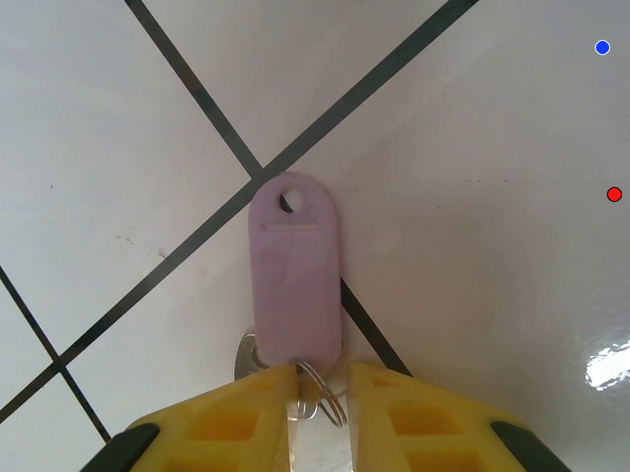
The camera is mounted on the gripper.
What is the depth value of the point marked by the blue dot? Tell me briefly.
Around 2.7 inches.
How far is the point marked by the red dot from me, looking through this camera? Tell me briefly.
It's about 2.8 inches away.
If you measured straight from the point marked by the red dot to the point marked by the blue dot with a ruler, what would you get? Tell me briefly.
They're about 1.0 inches apart.
